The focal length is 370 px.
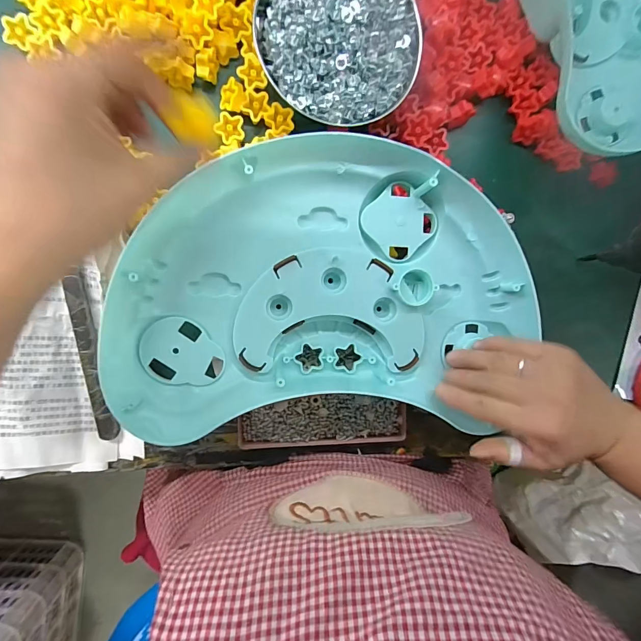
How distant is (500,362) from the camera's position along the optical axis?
283mm

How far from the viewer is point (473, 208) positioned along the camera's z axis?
0.302 m

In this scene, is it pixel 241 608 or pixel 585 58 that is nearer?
pixel 241 608

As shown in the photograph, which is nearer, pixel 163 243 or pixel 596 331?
pixel 163 243

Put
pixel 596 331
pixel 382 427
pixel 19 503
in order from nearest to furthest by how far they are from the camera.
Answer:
pixel 382 427 → pixel 596 331 → pixel 19 503

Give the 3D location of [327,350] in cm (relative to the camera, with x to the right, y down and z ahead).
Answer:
(0.7, 2.6, 32.7)

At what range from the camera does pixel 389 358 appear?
1.057 feet

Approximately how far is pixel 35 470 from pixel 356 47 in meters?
0.452

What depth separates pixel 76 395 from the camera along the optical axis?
1.098ft

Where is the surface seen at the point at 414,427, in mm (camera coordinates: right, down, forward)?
(96, 110, 381)

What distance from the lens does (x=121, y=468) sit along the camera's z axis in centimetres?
34.5

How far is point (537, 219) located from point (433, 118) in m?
0.155

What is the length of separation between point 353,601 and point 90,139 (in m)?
0.235

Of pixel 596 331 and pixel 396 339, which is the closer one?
pixel 396 339

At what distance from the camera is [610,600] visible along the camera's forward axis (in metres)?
1.210

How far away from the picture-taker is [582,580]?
4.112 feet

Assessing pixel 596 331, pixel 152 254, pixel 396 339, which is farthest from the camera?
pixel 596 331

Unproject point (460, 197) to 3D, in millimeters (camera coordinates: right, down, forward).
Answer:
(114, -100, 302)

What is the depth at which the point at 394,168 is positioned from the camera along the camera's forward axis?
299mm

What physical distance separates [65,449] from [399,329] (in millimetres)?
314

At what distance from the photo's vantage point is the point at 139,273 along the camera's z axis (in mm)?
272

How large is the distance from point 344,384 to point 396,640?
182 millimetres

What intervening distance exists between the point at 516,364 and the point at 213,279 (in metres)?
0.241
